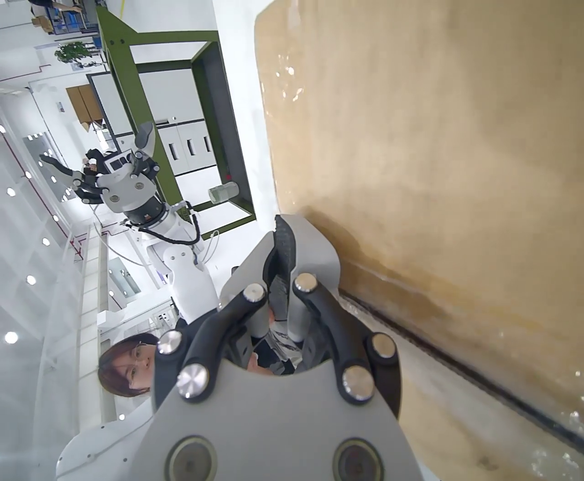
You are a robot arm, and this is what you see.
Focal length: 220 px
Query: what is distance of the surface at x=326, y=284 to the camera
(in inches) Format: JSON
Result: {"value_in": 3.7}
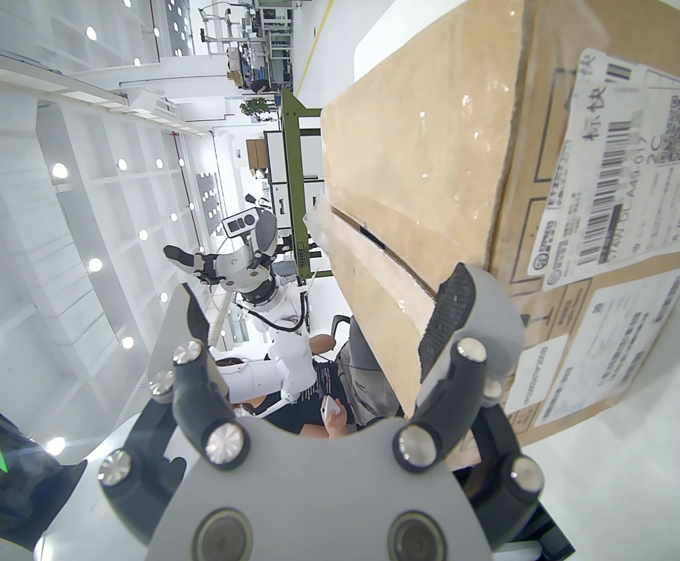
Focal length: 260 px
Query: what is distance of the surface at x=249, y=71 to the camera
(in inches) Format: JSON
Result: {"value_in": 200.5}
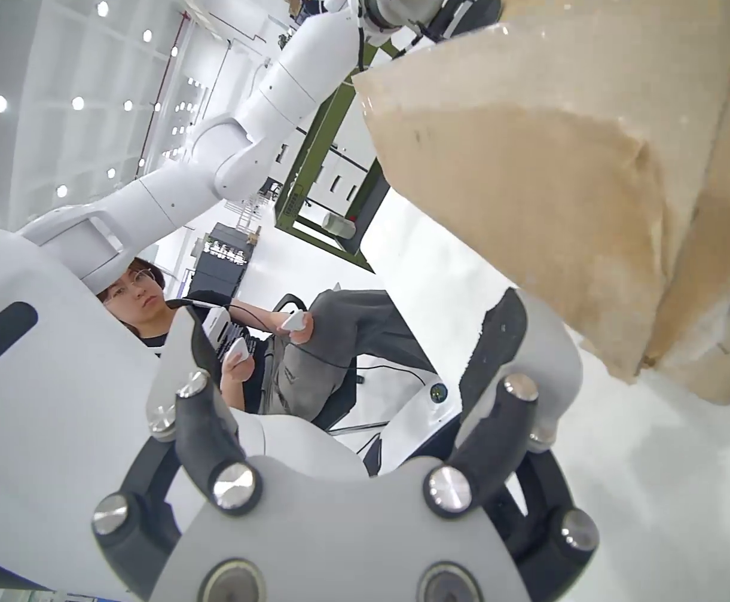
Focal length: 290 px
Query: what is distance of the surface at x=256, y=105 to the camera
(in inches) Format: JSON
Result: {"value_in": 15.6}
